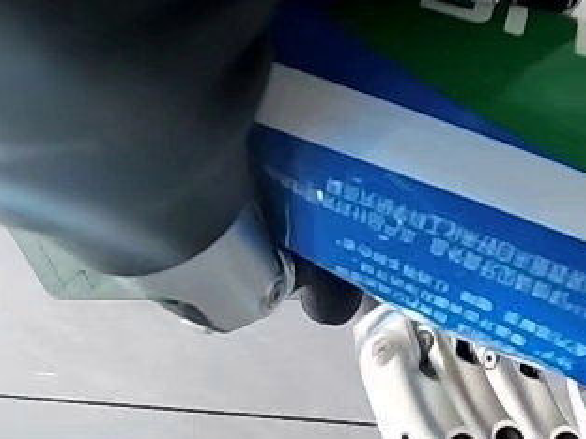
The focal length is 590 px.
Point <254, 291> is at a depth of 0.103 m.
The estimated distance from point <382, 411> to point <254, 291> is 0.115 m.
Looking through the camera, point <203, 64> is about 0.070 m away.
Along the camera's viewing axis, point <476, 121> is 0.077 m out.
Checking point <493, 293> against point <339, 306>, the one with less depth is point <493, 293>.
